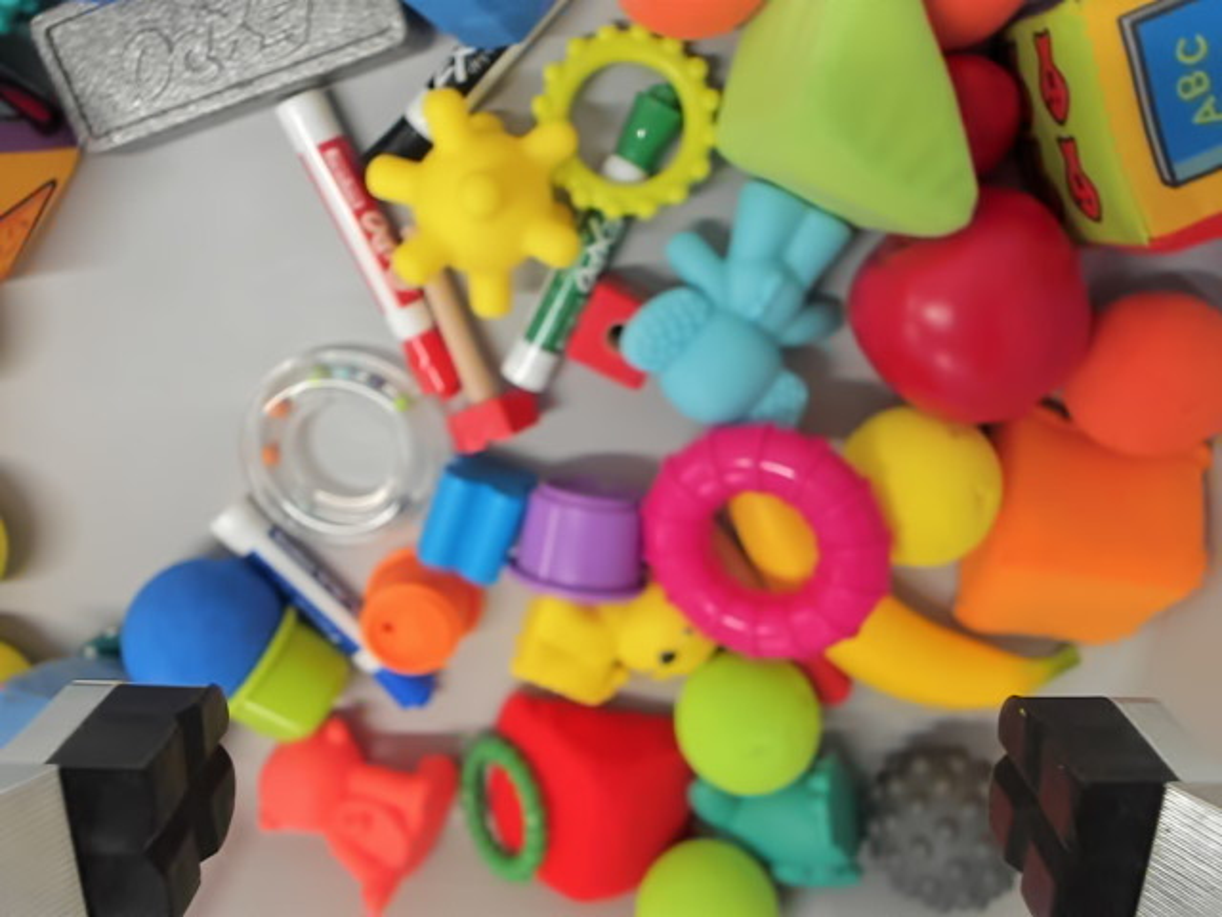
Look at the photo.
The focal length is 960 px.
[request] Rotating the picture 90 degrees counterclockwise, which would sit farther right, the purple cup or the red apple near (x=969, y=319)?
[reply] the purple cup
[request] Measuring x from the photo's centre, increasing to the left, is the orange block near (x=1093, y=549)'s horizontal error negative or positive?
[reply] negative
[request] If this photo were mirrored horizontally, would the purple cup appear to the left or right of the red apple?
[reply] right
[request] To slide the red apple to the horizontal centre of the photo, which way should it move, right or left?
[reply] left
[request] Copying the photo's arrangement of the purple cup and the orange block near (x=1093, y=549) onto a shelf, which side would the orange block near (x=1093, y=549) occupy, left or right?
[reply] right
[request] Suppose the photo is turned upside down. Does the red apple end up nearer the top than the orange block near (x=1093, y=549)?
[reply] no
